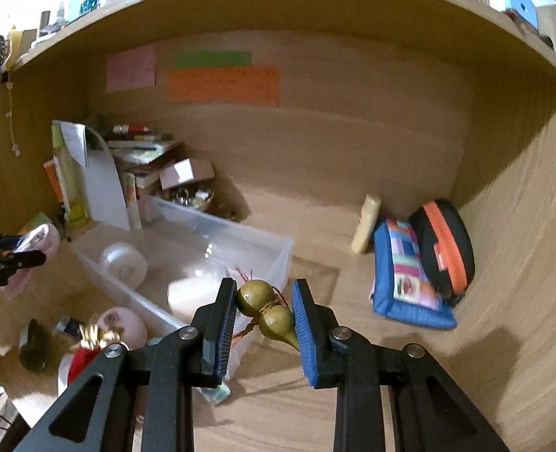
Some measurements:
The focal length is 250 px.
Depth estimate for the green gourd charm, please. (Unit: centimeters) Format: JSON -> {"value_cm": 10.7}
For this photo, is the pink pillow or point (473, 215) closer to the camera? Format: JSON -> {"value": null}
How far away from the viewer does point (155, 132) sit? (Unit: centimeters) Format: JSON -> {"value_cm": 41.3}
